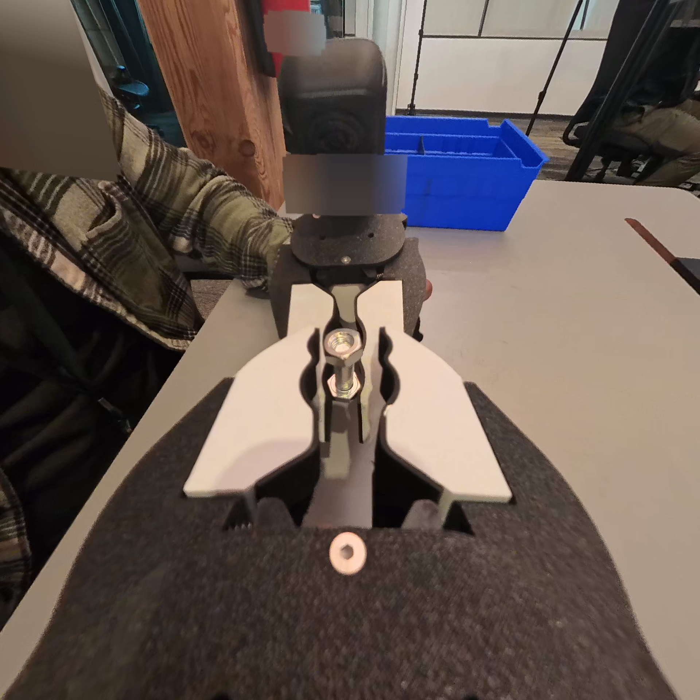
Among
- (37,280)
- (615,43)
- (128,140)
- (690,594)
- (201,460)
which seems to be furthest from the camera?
(615,43)

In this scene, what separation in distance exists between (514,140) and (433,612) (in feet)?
2.04

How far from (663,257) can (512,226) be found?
0.21 meters

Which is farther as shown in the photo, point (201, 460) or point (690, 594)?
point (690, 594)

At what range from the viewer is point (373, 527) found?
0.653 feet

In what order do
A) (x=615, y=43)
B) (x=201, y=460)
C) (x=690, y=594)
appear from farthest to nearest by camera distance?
(x=615, y=43), (x=690, y=594), (x=201, y=460)

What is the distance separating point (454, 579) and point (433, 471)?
22mm

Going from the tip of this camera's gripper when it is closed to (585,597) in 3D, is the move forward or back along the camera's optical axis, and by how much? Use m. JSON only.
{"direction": "back", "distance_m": 0.096}

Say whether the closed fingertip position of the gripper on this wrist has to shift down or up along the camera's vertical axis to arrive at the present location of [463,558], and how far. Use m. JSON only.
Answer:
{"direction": "down", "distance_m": 0.044}

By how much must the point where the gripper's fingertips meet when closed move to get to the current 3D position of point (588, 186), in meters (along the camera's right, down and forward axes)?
(0.476, -0.316, 0.441)

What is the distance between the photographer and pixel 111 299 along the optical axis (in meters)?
0.29

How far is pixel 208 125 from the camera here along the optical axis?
0.63 meters

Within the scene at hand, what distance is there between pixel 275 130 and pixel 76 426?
0.75 metres

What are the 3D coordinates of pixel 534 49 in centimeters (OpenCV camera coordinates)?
(223.3, -363.7, 355.8)

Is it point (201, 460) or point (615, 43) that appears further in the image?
point (615, 43)

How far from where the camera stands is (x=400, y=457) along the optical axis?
70 millimetres

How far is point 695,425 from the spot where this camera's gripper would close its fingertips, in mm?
321

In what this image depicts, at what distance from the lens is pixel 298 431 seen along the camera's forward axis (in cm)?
7.5

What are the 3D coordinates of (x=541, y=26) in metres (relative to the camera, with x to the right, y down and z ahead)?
(2.244, -3.790, 3.440)

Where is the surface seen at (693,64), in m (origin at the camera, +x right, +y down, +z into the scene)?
(1.679, -1.397, 1.436)

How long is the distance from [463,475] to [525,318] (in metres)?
0.33

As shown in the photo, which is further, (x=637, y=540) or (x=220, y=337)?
(x=220, y=337)

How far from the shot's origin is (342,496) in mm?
212

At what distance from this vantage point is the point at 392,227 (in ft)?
0.60

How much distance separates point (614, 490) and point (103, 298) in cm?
46.4

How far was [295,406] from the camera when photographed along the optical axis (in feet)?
0.27

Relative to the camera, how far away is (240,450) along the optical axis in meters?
0.07
